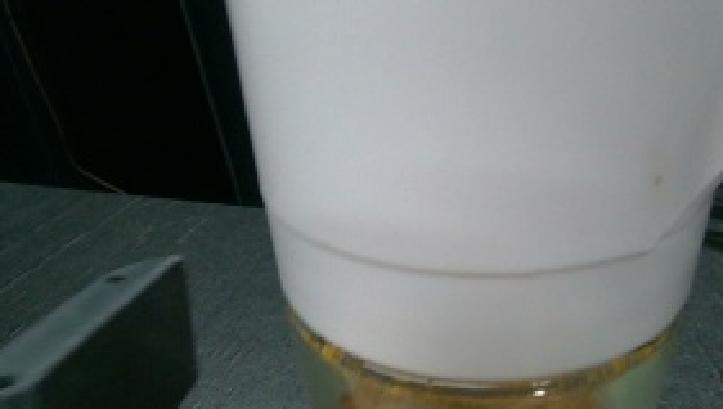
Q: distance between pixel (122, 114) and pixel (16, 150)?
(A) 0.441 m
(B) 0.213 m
B
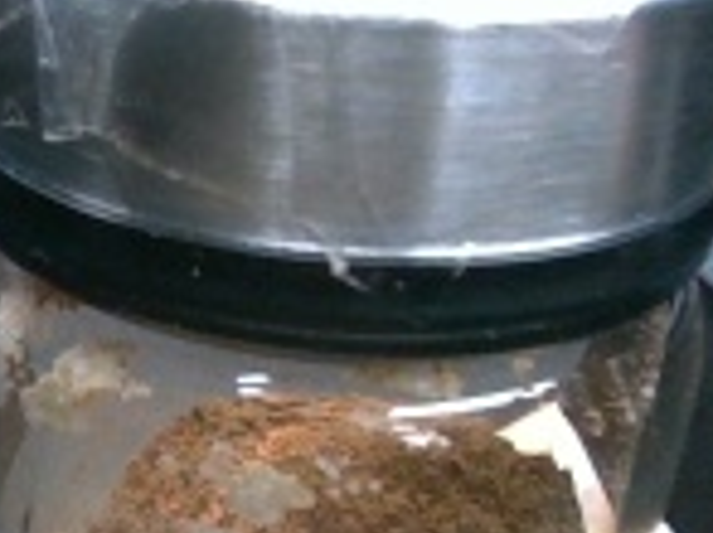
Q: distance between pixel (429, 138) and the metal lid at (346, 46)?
0.007 m
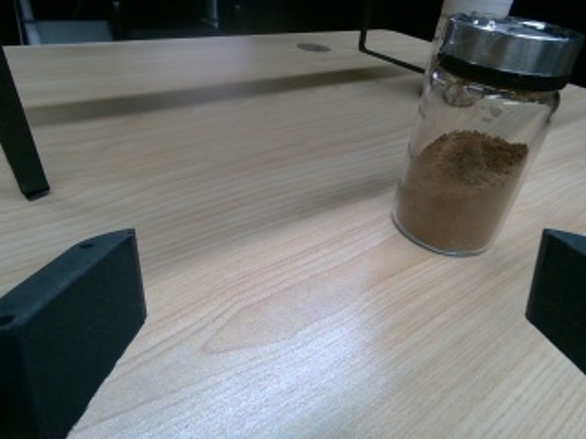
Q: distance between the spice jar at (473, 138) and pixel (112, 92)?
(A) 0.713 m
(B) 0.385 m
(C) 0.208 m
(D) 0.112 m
B
